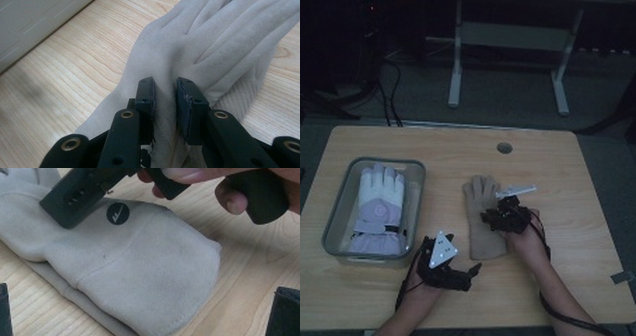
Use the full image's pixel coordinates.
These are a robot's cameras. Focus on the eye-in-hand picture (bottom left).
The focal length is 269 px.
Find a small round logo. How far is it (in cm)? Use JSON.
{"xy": [118, 213], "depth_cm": 17.0}
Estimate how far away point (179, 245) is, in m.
0.158
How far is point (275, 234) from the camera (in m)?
0.224
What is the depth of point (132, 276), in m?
0.154
